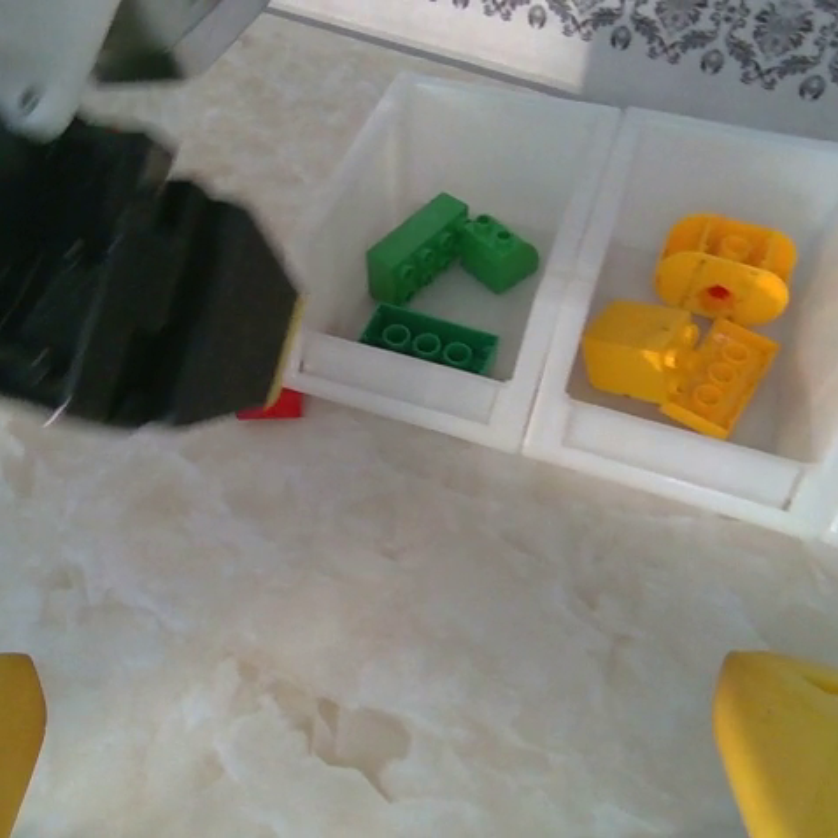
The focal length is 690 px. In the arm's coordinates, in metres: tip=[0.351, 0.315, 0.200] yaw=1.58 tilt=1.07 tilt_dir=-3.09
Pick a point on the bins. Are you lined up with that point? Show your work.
Bins: at (411, 391)
Spot straight below the gripper: (413, 827)
Error right in the picture ≈ 0.006 m
Error up in the picture ≈ 0.166 m
Picture right, in the arm's axes = (cos(yaw), sin(yaw)) = (cos(1.58), sin(1.58)) = (-0.009, 1.000)
Picture up, in the arm's axes = (-sin(yaw), cos(yaw)) = (-1.000, -0.009)
Move = error right × picture right + error up × picture up = 0.006 × (-0.009, 1.000) + 0.166 × (-1.000, -0.009) = (-0.166, 0.005) m
New position = tip + move = (0.351, 0.315) + (-0.166, 0.005) = (0.185, 0.320) m
Distance to move = √((-0.166)² + 0.005²) = 0.166 m
Lined up (within 0.02 m)? 0.166 ≥ 0.02, so no
